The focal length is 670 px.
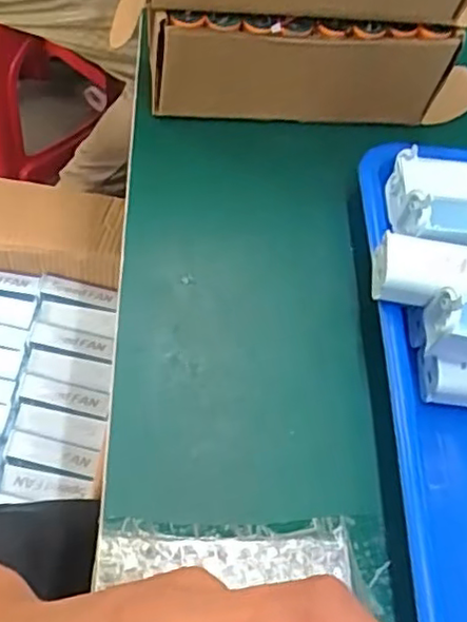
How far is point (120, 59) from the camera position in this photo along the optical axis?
959 millimetres

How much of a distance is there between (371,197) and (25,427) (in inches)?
18.10

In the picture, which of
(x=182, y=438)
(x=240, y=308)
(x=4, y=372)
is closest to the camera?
(x=182, y=438)

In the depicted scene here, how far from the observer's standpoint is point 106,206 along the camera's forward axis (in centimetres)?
83.8

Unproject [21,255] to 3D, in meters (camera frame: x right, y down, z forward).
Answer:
(-0.252, -0.065, 0.772)

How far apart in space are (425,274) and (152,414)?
15.8 cm

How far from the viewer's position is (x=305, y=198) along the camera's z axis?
42.6 centimetres

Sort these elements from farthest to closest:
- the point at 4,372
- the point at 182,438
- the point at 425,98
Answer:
the point at 4,372 > the point at 425,98 > the point at 182,438

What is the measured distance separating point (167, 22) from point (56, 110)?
1172mm

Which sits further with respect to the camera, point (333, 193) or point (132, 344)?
point (333, 193)

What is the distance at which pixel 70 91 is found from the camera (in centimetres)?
142.9

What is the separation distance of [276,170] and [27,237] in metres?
0.433

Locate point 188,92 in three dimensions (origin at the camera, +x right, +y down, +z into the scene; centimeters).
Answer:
(-3.0, -14.4, 43.6)

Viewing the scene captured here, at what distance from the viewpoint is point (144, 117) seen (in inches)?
17.88

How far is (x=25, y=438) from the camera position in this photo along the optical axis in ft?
2.268

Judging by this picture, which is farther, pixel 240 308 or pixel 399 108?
pixel 399 108

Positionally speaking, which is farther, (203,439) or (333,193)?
(333,193)

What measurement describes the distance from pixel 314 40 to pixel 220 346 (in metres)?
0.196

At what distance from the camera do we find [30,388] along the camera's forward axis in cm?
72.3

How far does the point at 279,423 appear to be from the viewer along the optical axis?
14.12 inches

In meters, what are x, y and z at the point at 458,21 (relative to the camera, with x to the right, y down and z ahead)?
(0.136, -0.176, 0.419)

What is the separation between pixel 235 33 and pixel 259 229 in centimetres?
11.8

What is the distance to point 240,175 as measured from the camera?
0.435 m
